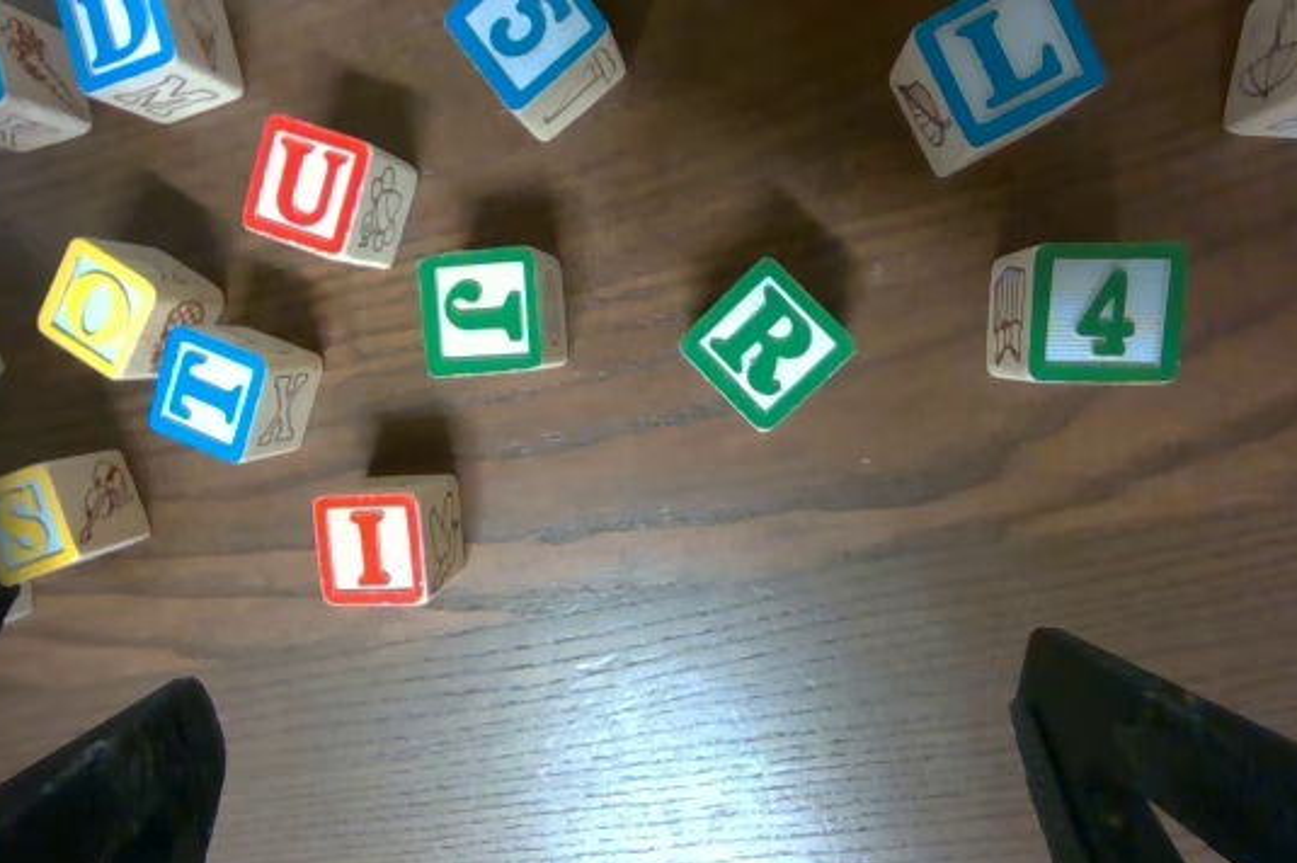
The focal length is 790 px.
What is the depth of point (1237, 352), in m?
0.191
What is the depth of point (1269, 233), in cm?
18.7
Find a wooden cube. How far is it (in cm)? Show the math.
Position in the image: (391, 524)
Endpoints: (319, 545), (464, 538)
Size in the image = √((464 − 319)² + (545 − 538)²) = 145 px
Real size ≈ 4.0 cm
Distance = focal length × real size ÷ size in the image = 790 × 4.0 ÷ 145 = 21.8 cm
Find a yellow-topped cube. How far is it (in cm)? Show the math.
Position in the image: (127, 294)
Endpoints: (89, 365), (162, 254)
Size in the image = √((162 − 89)² + (365 − 254)²) = 133 px
Real size ≈ 3.8 cm
Distance = focal length × real size ÷ size in the image = 790 × 3.8 ÷ 133 = 22.6 cm
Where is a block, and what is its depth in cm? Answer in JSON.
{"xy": [1000, 64], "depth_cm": 16.7}
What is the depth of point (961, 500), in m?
0.206
